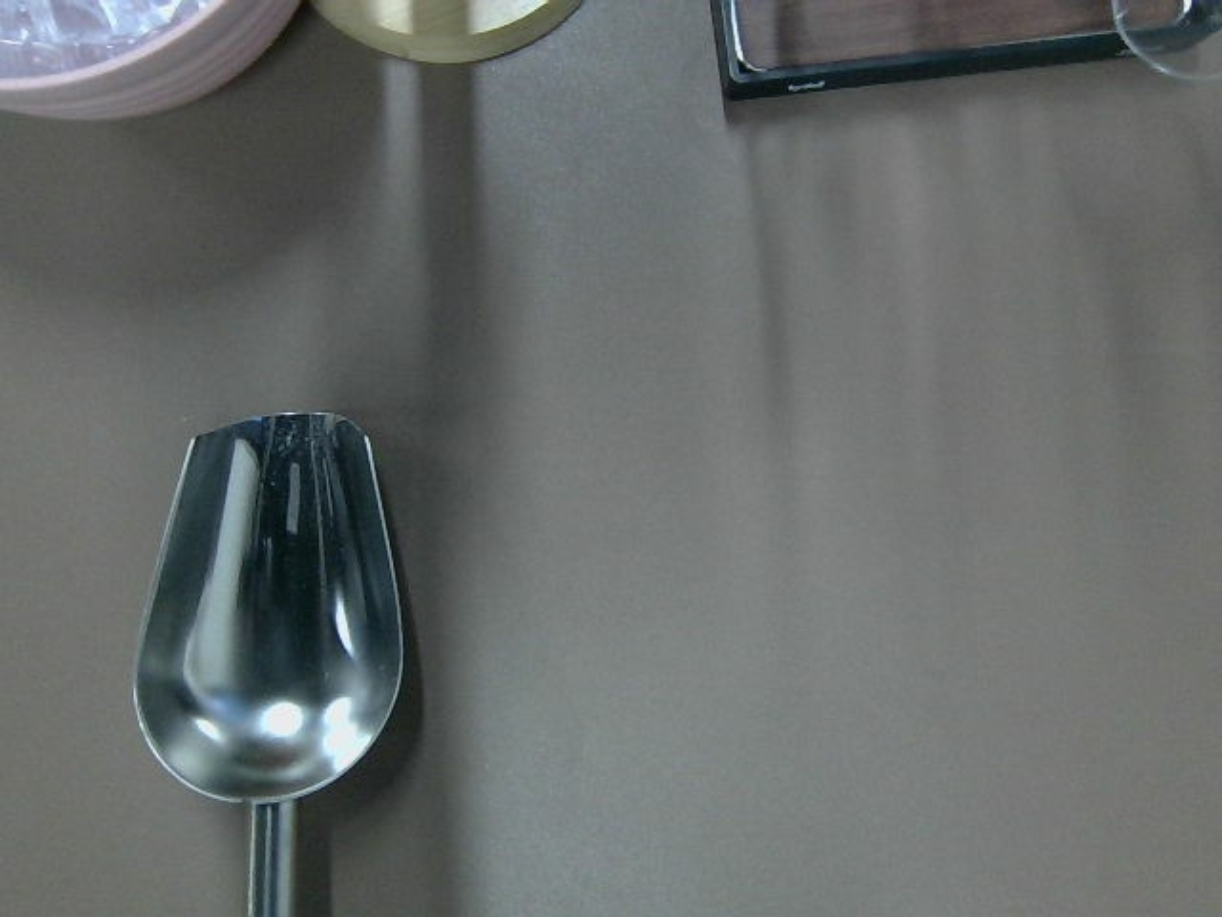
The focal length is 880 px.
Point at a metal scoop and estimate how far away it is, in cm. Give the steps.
Pixel: (270, 663)
Opposite edges: (143, 629), (396, 690)
Apparent span = sqrt((396 - 143)**2 + (690 - 629)**2) = 260 px
True span ~ 9.4 cm
Distance from the camera = focal length * true span / apparent span = 880 * 9.4 / 260 = 31.8 cm
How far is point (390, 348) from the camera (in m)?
0.368
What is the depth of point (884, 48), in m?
0.378
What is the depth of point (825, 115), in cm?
37.9
